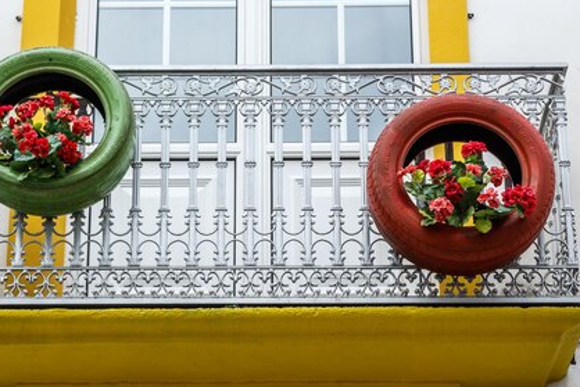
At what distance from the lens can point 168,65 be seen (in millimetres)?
9770

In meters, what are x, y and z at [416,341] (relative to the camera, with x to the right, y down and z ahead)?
(0.63, 0.74, 9.28)

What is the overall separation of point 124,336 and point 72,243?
24.5 inches

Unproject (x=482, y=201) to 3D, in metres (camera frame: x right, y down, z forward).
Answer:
(0.93, 0.04, 9.07)

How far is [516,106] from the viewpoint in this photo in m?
9.84

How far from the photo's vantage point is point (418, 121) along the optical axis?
367 inches

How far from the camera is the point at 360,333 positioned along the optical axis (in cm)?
924

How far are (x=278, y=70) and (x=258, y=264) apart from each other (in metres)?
1.07

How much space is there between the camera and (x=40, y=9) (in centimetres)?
1061

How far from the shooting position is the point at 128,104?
30.8 ft

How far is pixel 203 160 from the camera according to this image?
1043 centimetres

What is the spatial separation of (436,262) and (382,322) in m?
0.40

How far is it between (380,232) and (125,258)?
4.72 feet

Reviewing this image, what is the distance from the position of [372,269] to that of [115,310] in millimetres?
1298

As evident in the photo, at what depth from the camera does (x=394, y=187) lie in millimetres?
9165

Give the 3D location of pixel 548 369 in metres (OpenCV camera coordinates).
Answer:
(1.32, 0.90, 9.55)

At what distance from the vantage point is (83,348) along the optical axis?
929cm

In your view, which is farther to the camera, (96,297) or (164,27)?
(164,27)

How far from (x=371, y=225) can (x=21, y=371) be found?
6.36 feet
